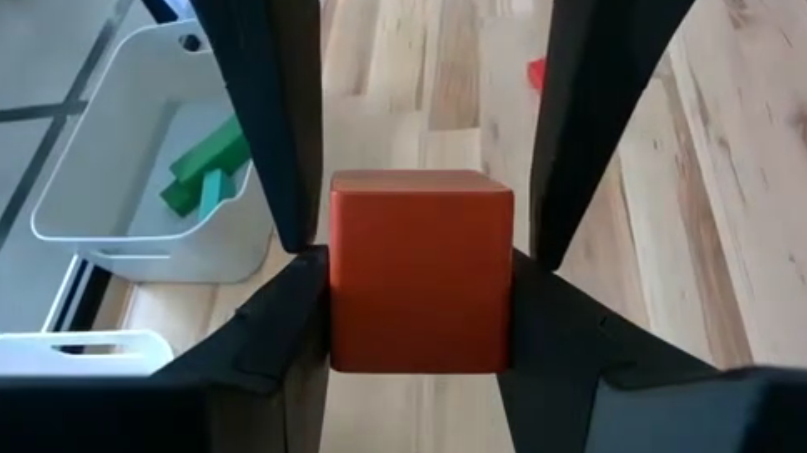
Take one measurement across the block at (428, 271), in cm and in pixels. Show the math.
Physical span ≈ 3.1 cm
Edges: (330, 271), (511, 271)
Span in pixels = 511 - 330 = 181 px
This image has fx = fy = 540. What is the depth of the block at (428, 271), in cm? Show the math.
Distance = focal length · physical span / span in pixels = 540 · 3.1 / 181 = 9.2 cm
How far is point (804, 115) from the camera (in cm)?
32.8
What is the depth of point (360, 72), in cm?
46.0
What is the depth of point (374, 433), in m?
0.294
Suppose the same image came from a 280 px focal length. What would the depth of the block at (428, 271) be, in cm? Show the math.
Distance = focal length · physical span / span in pixels = 280 · 3.1 / 181 = 4.8 cm
